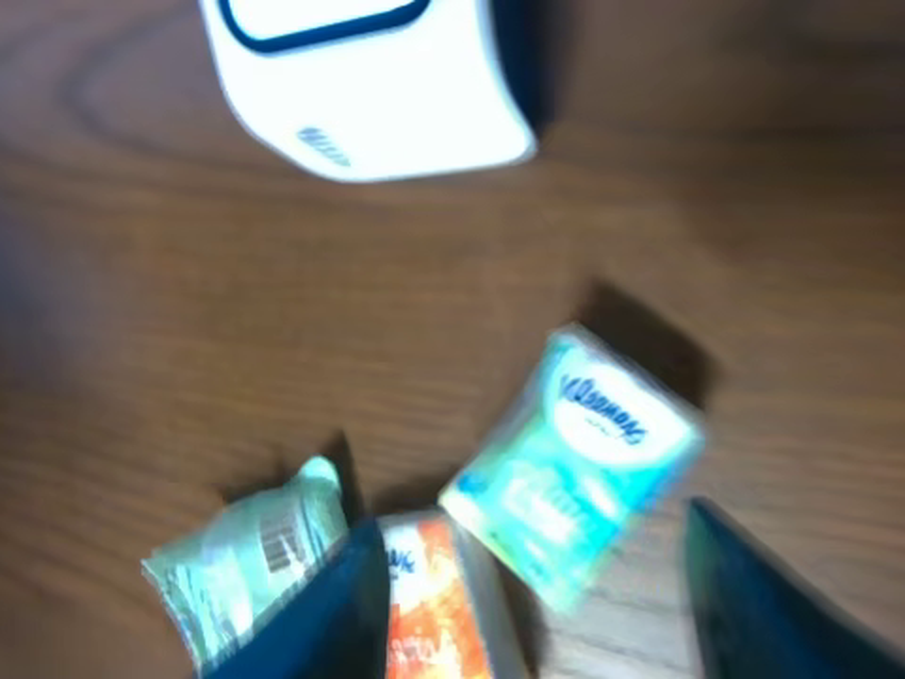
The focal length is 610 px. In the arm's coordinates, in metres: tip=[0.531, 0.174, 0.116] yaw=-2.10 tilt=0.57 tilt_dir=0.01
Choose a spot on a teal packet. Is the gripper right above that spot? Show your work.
Teal packet: at (596, 440)
Where the gripper would land: (615, 471)
Error right in the picture ≈ -0.006 m
Error up in the picture ≈ 0.009 m
Picture right, in the arm's axes = (cos(yaw), sin(yaw)) = (cos(-2.10), sin(-2.10)) = (-0.505, -0.863)
Picture up, in the arm's axes = (-sin(yaw), cos(yaw)) = (0.863, -0.505)
Move = error right * picture right + error up * picture up = -0.006 * (-0.505, -0.863) + 0.009 * (0.863, -0.505) = (0.011, 0.001) m
New position = tip + move = (0.531, 0.174) + (0.011, 0.001) = (0.542, 0.175) m
Length of the move = sqrt(0.011^2 + 0.001^2) = 0.011 m
Lined up (within 0.02 m)? 0.011 < 0.02, so yes
